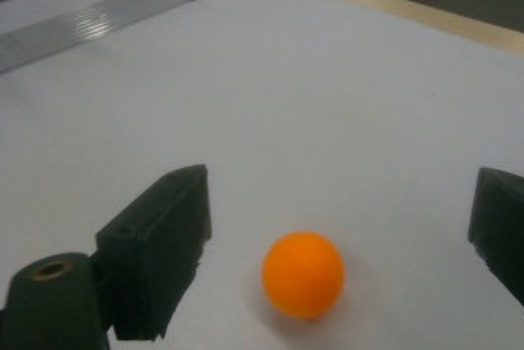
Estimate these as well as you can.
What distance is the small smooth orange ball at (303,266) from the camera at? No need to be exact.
The depth is 16 cm.
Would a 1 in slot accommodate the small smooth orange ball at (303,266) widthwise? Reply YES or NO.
NO.
